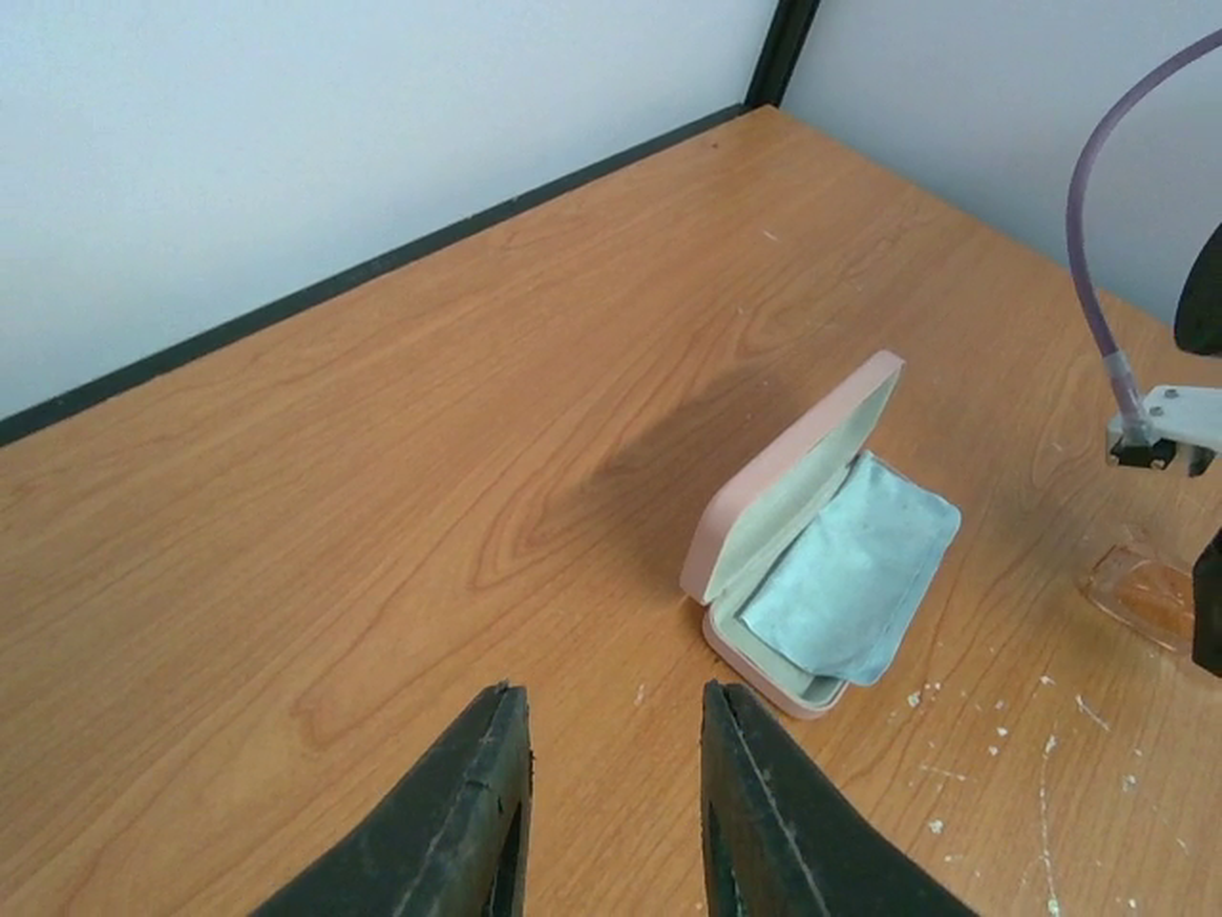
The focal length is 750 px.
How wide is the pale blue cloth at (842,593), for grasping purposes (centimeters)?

6.6 centimeters.

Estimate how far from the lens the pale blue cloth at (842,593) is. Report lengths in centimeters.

37.6 centimeters.

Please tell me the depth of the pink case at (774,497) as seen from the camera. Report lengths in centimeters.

33.5 centimeters.

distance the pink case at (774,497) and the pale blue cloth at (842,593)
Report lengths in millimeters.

78 millimeters.

